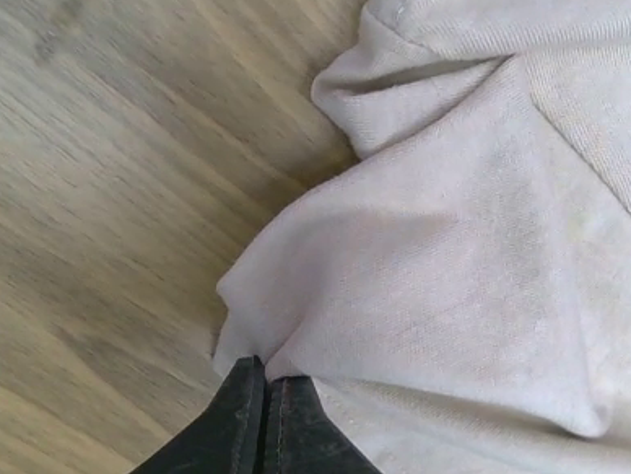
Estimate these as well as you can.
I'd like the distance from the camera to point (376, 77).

About 14.4 centimeters

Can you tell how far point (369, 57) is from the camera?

About 14.2 centimeters

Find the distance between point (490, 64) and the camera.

About 14.7 centimeters

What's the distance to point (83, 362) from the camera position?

About 16.0 centimeters

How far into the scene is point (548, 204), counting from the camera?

About 15.6 centimeters

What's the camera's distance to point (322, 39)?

About 14.0 centimeters

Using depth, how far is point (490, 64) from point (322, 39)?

About 3.8 centimeters

